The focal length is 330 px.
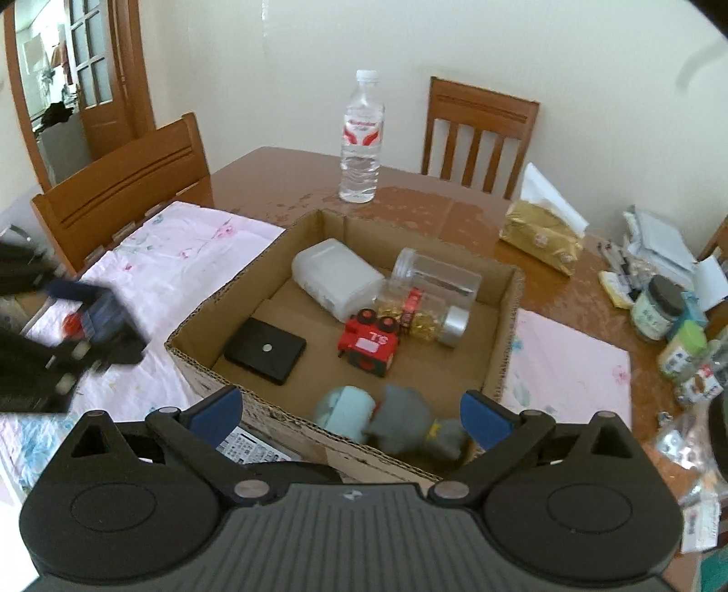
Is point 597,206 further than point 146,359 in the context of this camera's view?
Yes

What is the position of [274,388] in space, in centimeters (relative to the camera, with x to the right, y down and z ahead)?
(-7.1, 6.9, 29.6)

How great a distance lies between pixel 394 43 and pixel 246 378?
1228mm

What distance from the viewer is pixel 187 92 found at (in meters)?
1.386

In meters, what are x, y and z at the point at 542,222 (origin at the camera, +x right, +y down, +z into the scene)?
(0.282, -0.134, 0.436)

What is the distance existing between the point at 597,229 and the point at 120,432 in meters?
1.469

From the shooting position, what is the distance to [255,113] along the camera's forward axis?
4.443 feet

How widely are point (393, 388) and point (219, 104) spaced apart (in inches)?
68.15

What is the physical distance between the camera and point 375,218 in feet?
1.686

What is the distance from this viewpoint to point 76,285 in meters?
0.163

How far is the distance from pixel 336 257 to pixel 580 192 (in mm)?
1157

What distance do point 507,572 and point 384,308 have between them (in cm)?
28.9

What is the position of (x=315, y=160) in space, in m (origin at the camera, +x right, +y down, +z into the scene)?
(-0.080, -0.323, 0.668)

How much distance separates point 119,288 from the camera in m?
0.393

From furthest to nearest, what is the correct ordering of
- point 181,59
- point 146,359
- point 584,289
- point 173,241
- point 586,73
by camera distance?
1. point 181,59
2. point 586,73
3. point 173,241
4. point 584,289
5. point 146,359

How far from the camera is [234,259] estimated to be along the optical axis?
1.423 ft

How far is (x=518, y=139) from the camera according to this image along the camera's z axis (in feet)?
3.117

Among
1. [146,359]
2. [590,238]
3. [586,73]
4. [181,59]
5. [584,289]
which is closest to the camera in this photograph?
[146,359]

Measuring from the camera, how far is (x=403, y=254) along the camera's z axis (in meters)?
0.351

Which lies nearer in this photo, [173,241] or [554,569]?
[554,569]

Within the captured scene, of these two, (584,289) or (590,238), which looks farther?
(590,238)

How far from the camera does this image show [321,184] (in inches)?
23.26

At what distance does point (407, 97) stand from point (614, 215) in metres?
0.915
